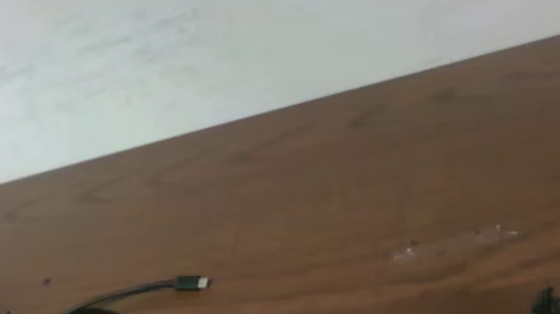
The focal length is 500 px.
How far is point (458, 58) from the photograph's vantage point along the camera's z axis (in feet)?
1.907

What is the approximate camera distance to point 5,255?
521 mm

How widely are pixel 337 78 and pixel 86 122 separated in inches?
13.17

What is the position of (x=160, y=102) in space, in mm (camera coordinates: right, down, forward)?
(-152, -69, 633)

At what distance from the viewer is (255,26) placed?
579 millimetres

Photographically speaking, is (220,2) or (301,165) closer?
(301,165)

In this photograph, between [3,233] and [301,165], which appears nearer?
[301,165]

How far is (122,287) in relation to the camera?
1.342ft

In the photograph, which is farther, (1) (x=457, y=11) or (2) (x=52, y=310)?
(1) (x=457, y=11)

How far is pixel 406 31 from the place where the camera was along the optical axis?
22.44 inches

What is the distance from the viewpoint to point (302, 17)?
0.570 metres

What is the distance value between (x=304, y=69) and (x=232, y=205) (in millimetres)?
213

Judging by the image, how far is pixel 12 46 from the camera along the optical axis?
0.609m

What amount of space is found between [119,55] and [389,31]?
0.323 meters

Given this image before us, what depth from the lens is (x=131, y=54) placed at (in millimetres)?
604

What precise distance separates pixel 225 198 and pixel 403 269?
206mm

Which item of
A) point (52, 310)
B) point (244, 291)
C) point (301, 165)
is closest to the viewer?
point (244, 291)

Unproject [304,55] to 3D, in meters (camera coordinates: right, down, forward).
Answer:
(0.028, -0.119, 0.591)

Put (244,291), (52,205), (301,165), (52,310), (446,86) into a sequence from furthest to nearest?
(52,205) → (446,86) → (301,165) → (52,310) → (244,291)

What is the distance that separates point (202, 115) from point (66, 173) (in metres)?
0.209

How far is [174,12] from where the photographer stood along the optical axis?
578 millimetres

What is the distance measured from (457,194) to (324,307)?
139 mm

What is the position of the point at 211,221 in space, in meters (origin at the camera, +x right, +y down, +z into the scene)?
(-0.064, 0.060, 0.454)
